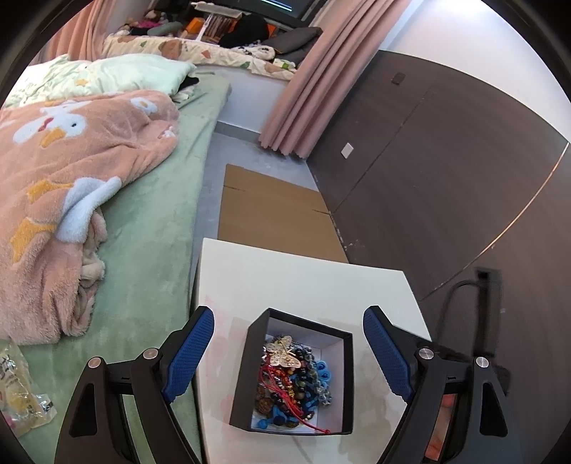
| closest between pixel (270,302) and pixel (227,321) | pixel (227,321) |
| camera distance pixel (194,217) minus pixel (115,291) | 14 centimetres |
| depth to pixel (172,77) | 46 centimetres |
